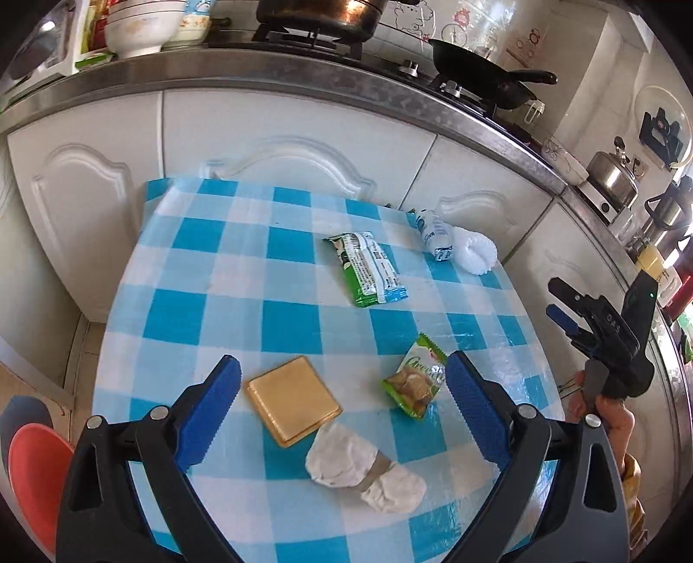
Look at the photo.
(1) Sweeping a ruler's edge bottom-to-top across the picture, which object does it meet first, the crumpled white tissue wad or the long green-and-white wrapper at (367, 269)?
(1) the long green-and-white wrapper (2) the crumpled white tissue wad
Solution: 2
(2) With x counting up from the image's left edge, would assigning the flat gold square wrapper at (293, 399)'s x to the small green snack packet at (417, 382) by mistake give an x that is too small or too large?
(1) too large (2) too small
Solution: 2
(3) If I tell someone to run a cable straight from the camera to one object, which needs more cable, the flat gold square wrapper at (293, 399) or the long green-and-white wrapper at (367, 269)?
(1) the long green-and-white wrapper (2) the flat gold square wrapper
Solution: 1
